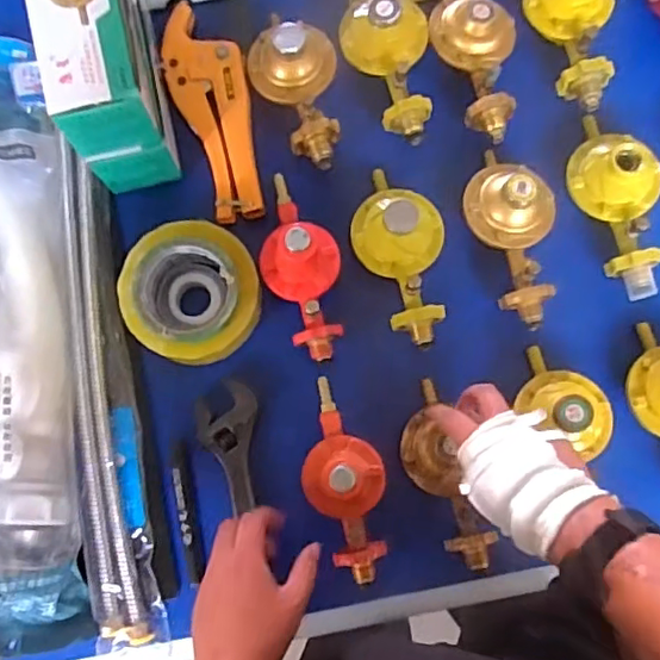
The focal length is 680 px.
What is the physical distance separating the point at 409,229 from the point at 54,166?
351 millimetres

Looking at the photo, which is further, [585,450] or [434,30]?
[434,30]

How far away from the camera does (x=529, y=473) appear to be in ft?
1.605

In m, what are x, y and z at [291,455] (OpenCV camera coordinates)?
(-0.037, 0.118, 0.629)

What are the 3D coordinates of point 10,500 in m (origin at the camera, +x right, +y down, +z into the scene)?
(-0.272, 0.145, 0.559)

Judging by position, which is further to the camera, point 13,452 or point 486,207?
point 486,207

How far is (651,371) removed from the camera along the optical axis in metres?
0.619

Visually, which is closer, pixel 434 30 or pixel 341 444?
pixel 341 444

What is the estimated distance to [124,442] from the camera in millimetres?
626

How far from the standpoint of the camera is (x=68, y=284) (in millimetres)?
641

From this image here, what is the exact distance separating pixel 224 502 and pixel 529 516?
0.284 metres

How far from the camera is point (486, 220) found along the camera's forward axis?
64.2 centimetres

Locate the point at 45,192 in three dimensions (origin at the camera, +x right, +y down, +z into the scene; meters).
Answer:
(-0.273, -0.131, 0.653)

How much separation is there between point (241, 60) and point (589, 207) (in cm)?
35.9

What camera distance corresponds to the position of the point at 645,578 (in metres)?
0.399

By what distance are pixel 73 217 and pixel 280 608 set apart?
0.413 metres

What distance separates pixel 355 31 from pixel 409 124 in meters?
0.101

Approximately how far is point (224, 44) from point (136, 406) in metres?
0.365

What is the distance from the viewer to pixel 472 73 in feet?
2.222

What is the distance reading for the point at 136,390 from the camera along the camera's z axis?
636 millimetres

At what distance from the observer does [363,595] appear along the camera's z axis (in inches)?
23.46
